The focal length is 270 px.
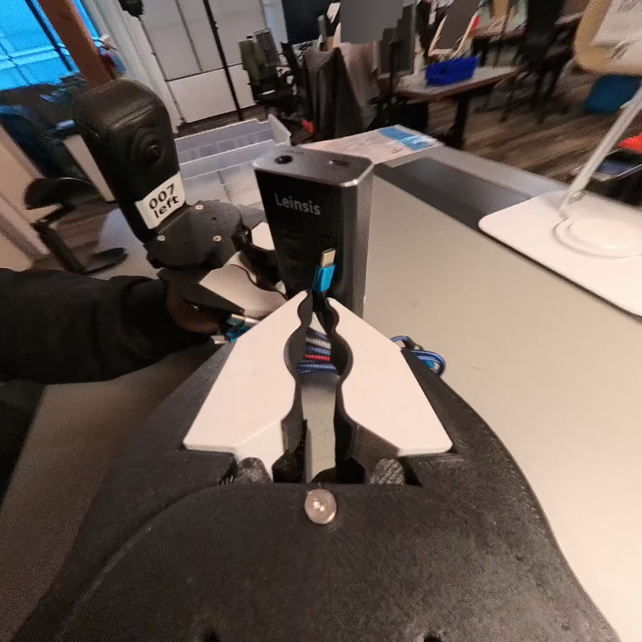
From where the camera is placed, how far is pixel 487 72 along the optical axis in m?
2.020

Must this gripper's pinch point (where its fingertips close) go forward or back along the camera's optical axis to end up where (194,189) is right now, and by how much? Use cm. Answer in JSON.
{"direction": "forward", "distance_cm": 34.5}

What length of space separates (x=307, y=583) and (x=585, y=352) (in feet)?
1.009

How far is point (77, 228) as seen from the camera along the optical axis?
298.7 centimetres

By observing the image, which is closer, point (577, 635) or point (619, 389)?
point (577, 635)

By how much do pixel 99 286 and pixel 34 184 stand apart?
1.591 feet

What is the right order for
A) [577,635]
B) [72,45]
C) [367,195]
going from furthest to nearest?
[72,45] → [367,195] → [577,635]

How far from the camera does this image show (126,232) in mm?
552

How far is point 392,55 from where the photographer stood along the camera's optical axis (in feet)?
5.311

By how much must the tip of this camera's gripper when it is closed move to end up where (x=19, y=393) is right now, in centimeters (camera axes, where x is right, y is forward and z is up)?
(-33.6, 14.8, -9.4)

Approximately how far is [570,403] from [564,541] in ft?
0.324

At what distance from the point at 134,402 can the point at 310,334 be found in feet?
0.715

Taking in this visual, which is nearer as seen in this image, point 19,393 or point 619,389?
point 619,389

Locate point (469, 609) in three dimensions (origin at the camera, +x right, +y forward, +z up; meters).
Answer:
(0.022, 0.040, -0.043)

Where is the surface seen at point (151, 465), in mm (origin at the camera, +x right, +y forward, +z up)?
(-38, 60, -32)

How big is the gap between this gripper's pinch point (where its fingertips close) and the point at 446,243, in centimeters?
29.4

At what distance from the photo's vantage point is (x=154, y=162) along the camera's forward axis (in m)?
0.165

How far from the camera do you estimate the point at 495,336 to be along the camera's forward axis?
0.262 meters

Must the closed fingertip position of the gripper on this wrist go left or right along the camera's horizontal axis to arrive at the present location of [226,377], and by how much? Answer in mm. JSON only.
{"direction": "left", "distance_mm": 28}

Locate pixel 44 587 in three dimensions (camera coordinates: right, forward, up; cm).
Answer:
(-18.7, 18.2, -18.0)

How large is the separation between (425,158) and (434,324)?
1.535 ft

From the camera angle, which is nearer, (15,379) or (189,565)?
(189,565)

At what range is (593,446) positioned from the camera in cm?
19.1

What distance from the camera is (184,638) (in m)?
0.037

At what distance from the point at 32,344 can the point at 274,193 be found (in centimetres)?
31.4

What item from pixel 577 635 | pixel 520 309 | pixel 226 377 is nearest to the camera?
pixel 577 635

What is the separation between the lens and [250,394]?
7.8 cm
